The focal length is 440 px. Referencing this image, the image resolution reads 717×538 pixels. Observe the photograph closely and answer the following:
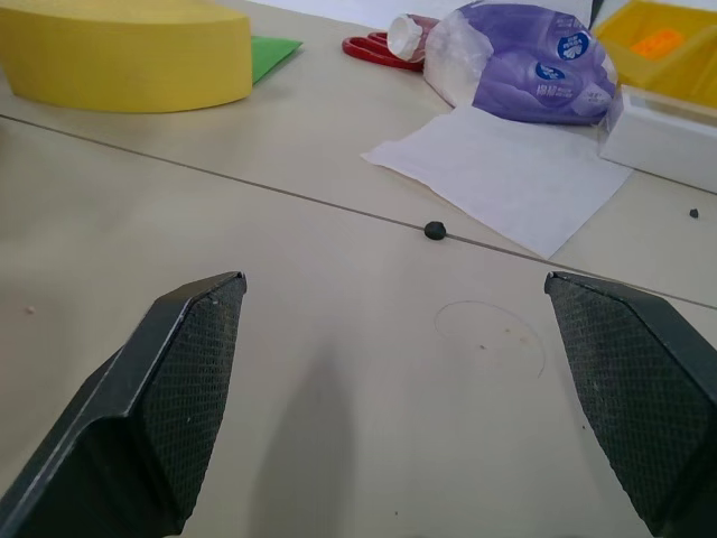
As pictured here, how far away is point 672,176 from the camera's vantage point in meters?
0.31

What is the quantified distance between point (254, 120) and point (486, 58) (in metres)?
0.19

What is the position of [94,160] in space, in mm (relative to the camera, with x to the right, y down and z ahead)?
(-131, -54, 222)

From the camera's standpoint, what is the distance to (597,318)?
0.08 metres

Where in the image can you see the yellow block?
(123,50)

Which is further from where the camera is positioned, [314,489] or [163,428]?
[314,489]

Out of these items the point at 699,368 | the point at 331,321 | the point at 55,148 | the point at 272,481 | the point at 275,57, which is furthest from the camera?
the point at 275,57

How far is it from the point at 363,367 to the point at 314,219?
0.292ft

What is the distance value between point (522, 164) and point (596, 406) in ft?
0.80

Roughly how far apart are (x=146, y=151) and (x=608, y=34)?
0.49 m

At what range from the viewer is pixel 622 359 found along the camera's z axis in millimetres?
74

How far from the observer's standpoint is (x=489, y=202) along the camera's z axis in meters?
0.24

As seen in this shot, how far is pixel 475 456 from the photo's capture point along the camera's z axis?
11.8 cm

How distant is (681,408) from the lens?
0.200 ft

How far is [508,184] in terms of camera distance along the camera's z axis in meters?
0.26

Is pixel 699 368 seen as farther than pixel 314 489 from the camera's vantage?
No

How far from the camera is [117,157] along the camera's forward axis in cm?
22.7

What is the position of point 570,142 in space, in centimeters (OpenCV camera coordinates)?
(16.9, -9.7, 34.1)
